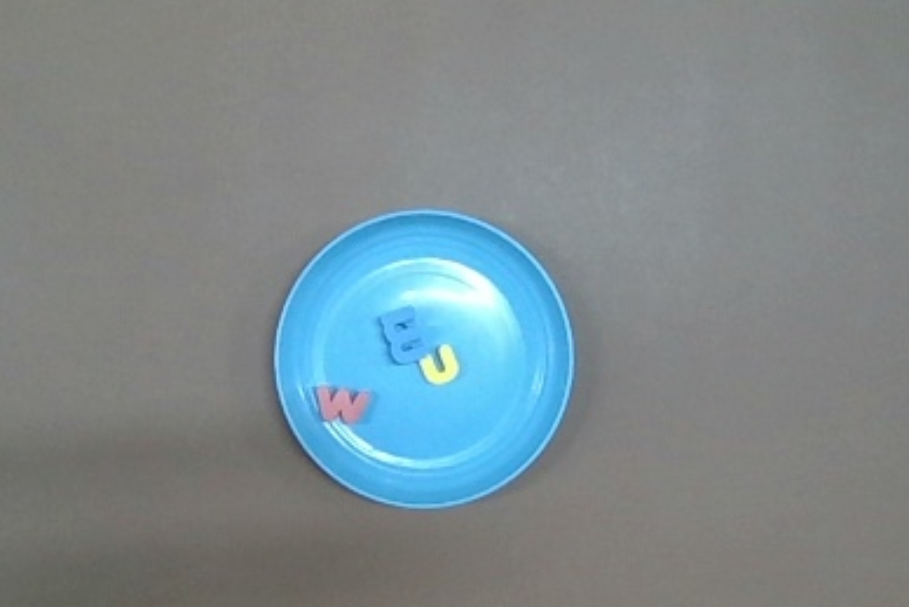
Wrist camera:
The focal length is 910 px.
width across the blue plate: 20 cm
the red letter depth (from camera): 61 cm
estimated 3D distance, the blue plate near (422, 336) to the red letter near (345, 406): 7 cm
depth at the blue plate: 62 cm
